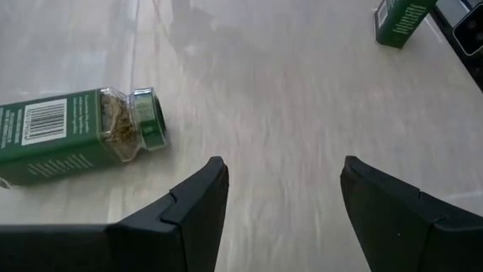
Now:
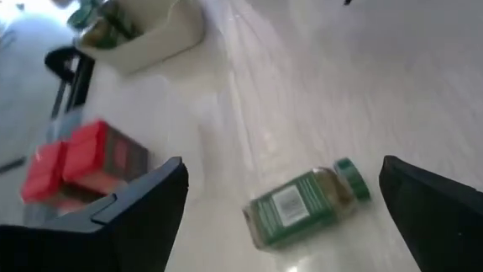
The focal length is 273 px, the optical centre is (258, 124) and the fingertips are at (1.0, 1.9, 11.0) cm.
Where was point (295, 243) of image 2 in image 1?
[54, 181]
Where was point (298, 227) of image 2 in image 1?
[45, 153]
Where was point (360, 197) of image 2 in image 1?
[148, 135]
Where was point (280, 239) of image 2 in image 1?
[12, 164]
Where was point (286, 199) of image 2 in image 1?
[44, 113]
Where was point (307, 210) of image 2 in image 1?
[66, 133]
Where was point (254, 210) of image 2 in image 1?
out of view
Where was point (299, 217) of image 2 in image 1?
[49, 138]
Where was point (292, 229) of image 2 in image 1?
[35, 151]
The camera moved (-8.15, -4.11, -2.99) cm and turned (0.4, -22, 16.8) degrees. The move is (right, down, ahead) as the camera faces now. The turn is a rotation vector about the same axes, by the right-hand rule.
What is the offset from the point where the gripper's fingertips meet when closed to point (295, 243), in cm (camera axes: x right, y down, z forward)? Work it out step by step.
Match in image 1: (54, 181)
Lens distortion: small
Without the rotation = (54, 181) rotated by (-0.4, 22, -16.8) degrees = (205, 207)
Parallax in x = 205 - 295 = -90 px
Pixels from centre = 205 - 258 = -53 px
Depth = (focal length * move right - pixels from centre * move ahead) / parallax = (273 * (-8.15) - (-53) * (-2.99)) / (-90) = (-2224.95 - 158.47) / (-90) = -2383.42 / (-90) = 26.5 cm
Right of the camera = (x - centre x) * depth / focal length = (295 - 258) * 26.5 / 273 = 3.6 cm
Down from the camera = (y - centre y) * depth / focal length = (243 - 124) * 26.5 / 273 = 11.6 cm
From the fingertips = (right, down, depth) - fingertips = (3.6, 11.6, 26.5) - (1.0, 1.9, 11.0) = (2.6, 9.7, 15.5) cm
If I closed now, would that point be between the fingertips? no
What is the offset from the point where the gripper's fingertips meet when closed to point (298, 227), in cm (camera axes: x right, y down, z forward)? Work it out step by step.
Match in image 1: (45, 153)
Lens distortion: small
Without the rotation = (45, 153) rotated by (-0.4, 22, -16.8) degrees = (192, 186)
Parallax in x = 192 - 298 = -106 px
Pixels from centre = 192 - 258 = -66 px
Depth = (focal length * move right - pixels from centre * move ahead) / parallax = (273 * (-8.15) - (-66) * (-2.99)) / (-106) = (-2224.95 - 197.34) / (-106) = -2422.29 / (-106) = 22.9 cm
Right of the camera = (x - centre x) * depth / focal length = (298 - 258) * 22.9 / 273 = 3.4 cm
Down from the camera = (y - centre y) * depth / focal length = (227 - 124) * 22.9 / 273 = 8.6 cm
From the fingertips = (right, down, depth) - fingertips = (3.4, 8.6, 22.9) - (1.0, 1.9, 11.0) = (2.4, 6.7, 11.9) cm
If I closed now, would that point be between the fingertips? no
